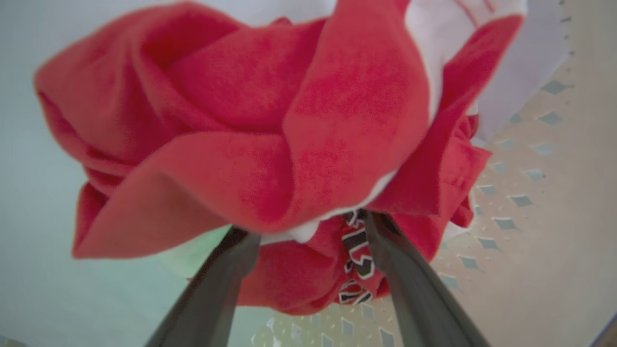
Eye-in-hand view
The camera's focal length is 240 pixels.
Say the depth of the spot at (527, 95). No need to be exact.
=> about 25 cm
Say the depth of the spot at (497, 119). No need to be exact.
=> about 24 cm
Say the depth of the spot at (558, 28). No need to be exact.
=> about 24 cm
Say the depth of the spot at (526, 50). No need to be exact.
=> about 23 cm
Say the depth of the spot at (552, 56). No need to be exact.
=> about 25 cm
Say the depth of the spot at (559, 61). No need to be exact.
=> about 25 cm
